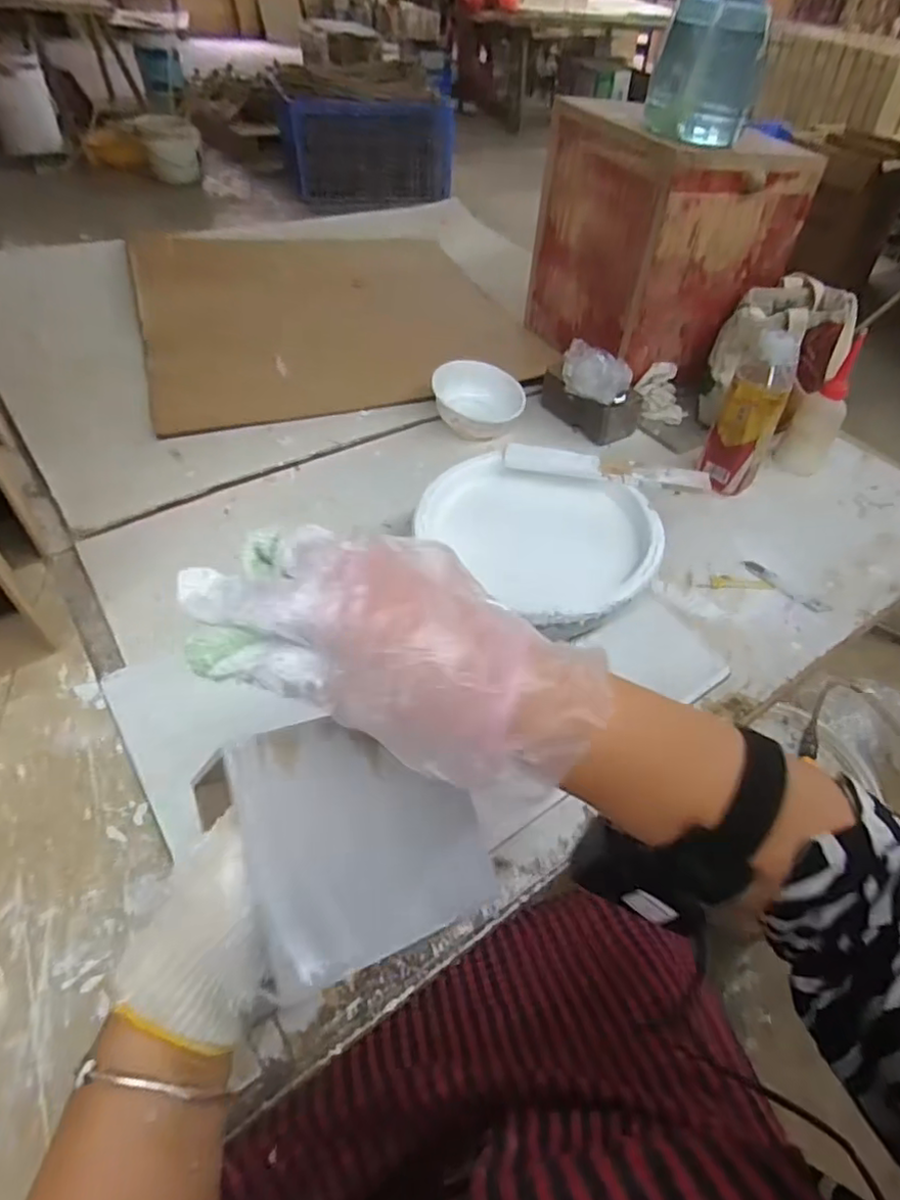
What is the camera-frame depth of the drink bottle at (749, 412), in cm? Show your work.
Edge pixels: (784, 331), (717, 494)
True size parallel to the image plane ~ 20.4 cm
Apparent size = sqrt((784 - 717)**2 + (494 - 331)**2) = 176 px
Focal length ~ 630 px
Depth = focal length * true size / apparent size = 630 * 20.4 / 176 = 73.0 cm
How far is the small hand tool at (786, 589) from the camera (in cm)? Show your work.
Edge pixels: (742, 562), (825, 612)
True size parallel to the image plane ~ 10.3 cm
Apparent size = sqrt((825 - 742)**2 + (612 - 562)**2) = 97 px
Depth = focal length * true size / apparent size = 630 * 10.3 / 97 = 66.9 cm
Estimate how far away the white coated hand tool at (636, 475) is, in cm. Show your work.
Edge pixels: (501, 455), (710, 483)
True size parallel to the image plane ~ 20.7 cm
Apparent size = sqrt((710 - 501)**2 + (483 - 455)**2) = 211 px
Depth = focal length * true size / apparent size = 630 * 20.7 / 211 = 61.8 cm
